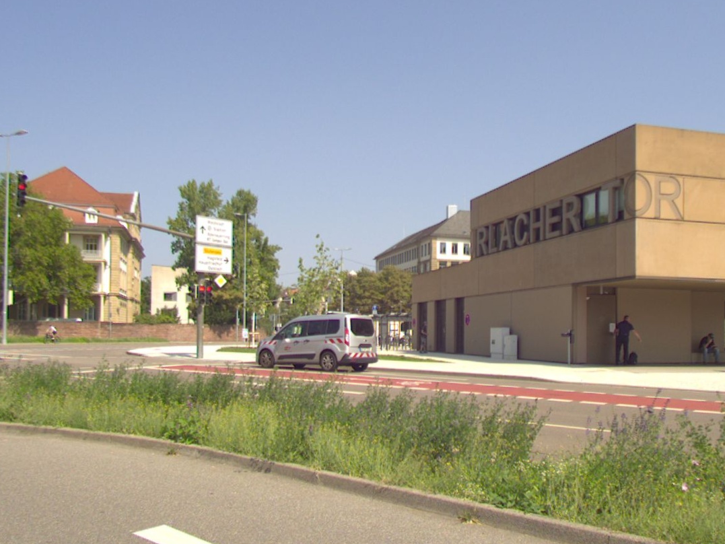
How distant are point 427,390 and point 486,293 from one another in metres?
15.9

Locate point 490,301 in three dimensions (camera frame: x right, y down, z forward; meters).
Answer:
(5.90, 1.33, 30.70)

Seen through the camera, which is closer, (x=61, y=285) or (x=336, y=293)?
(x=336, y=293)

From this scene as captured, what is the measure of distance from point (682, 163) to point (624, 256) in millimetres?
3390

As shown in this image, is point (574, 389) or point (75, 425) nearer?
point (75, 425)

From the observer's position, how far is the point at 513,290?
93.2 feet

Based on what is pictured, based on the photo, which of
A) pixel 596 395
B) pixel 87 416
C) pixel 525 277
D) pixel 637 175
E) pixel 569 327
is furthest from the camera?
pixel 525 277

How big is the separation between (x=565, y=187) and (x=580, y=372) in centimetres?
694

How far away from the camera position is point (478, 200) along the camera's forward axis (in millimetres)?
32480

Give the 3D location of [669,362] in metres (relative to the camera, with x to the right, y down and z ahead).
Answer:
(11.50, 3.31, 24.63)

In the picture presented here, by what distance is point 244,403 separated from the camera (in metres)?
8.65

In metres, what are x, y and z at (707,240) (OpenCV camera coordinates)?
(11.11, -1.00, 21.29)

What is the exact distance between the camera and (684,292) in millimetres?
25116

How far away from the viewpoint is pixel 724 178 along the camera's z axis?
71.0ft

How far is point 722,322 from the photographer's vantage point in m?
25.9

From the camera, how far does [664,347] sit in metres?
24.6

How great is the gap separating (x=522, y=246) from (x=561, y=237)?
9.94 feet

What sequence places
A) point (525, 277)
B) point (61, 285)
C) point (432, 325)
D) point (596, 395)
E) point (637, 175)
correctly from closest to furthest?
point (596, 395), point (637, 175), point (525, 277), point (432, 325), point (61, 285)

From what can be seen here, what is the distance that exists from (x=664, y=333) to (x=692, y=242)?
4893 mm

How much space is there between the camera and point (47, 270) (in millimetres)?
80416

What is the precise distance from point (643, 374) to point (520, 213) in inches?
365

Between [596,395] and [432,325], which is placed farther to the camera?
[432,325]

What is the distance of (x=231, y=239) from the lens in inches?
1198
